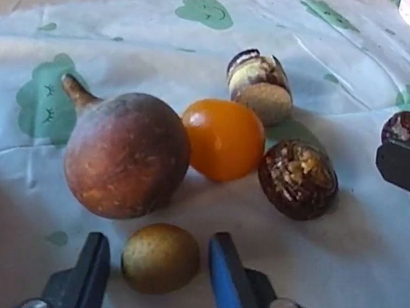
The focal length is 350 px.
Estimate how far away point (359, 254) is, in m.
0.131
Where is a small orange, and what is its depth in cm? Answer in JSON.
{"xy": [223, 138], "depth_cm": 13.8}
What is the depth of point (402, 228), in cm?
13.9
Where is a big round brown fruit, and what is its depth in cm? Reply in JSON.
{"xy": [126, 157], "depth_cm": 11.2}
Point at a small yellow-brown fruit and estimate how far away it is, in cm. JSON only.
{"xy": [159, 257], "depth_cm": 10.8}
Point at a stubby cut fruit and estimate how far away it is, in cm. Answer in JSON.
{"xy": [260, 87], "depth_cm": 16.1}
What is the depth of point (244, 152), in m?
0.140
